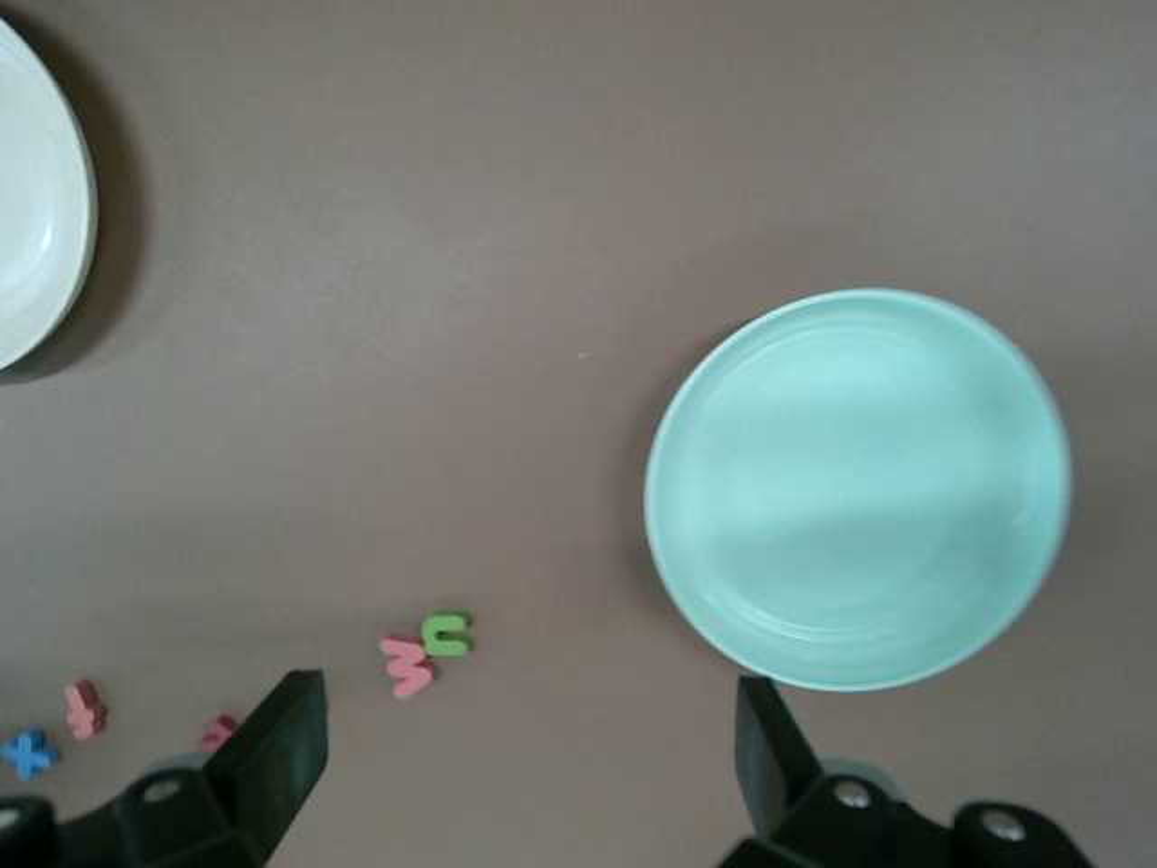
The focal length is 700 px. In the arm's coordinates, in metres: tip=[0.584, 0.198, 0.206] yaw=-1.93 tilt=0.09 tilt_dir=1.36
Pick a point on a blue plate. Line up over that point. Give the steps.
Blue plate: at (857, 471)
Going straight down, the gripper lands at: (595, 497)
Error right in the image ~ 0.134 m
Error up in the image ~ 0.015 m
Image right, in the arm's axes = (cos(yaw), sin(yaw)) = (cos(-1.93), sin(-1.93)) = (-0.352, -0.936)
Image up, in the arm's axes = (-sin(yaw), cos(yaw)) = (0.936, -0.352)
Move = error right * image right + error up * image up = 0.134 * (-0.352, -0.936) + 0.015 * (0.936, -0.352) = (-0.033, -0.131) m
New position = tip + move = (0.584, 0.198) + (-0.033, -0.131) = (0.551, 0.067) m
Length of the move = sqrt((-0.033)**2 + (-0.131)**2) = 0.135 m
Lined up before the move (within 0.02 m)? 0.135 >= 0.02, so no
